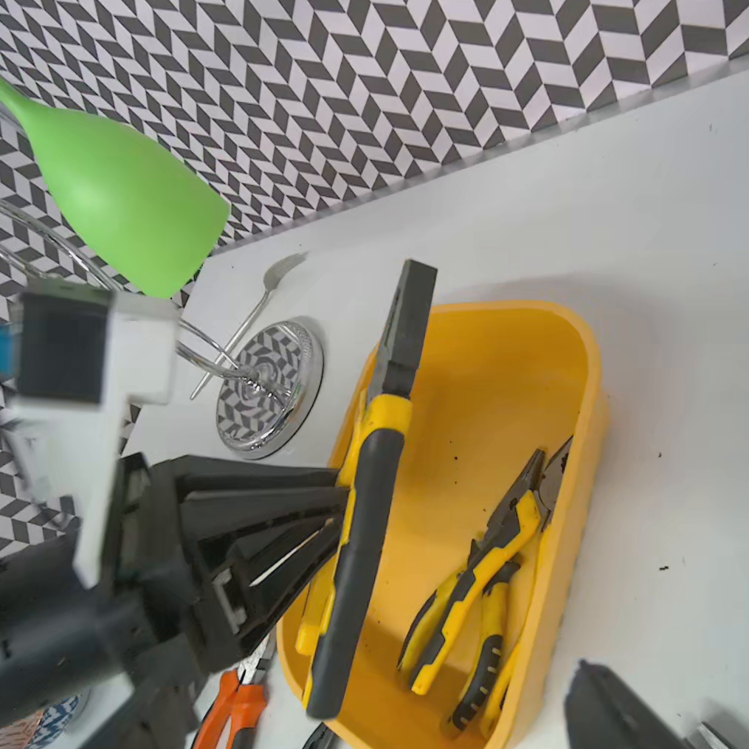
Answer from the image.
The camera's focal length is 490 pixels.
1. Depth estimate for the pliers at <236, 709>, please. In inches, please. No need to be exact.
14 in
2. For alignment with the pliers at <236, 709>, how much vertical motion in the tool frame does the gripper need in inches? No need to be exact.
10 in down
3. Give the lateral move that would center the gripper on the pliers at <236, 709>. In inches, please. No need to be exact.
3 in left
